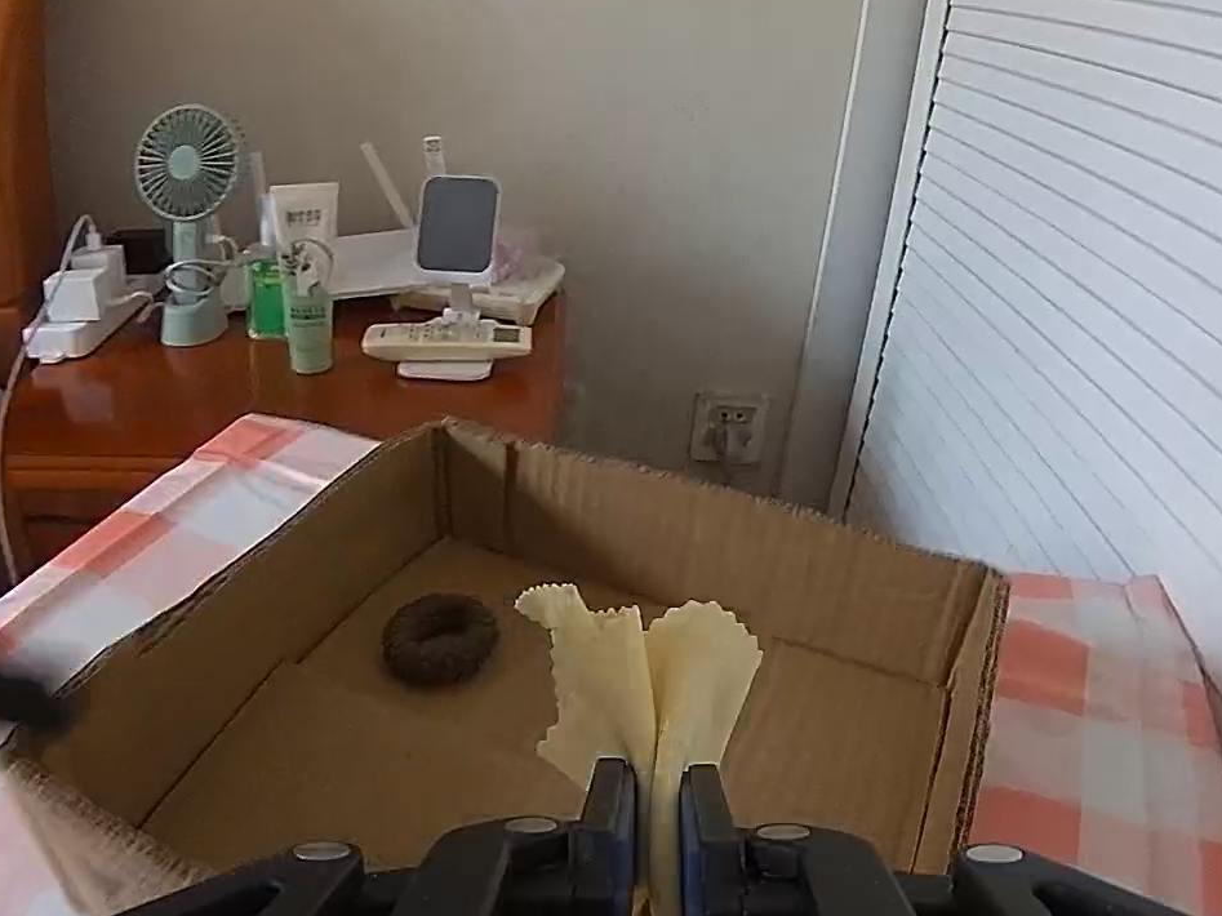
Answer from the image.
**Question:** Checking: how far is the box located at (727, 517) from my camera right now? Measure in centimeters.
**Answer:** 38.8

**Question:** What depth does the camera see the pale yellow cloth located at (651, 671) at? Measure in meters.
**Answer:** 0.156

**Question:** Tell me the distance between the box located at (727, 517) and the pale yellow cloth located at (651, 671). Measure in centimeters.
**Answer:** 23.7

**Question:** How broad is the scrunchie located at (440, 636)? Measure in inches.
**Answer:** 1.8

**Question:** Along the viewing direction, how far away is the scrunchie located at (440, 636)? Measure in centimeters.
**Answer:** 36.4

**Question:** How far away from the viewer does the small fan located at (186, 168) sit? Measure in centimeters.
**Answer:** 70.3

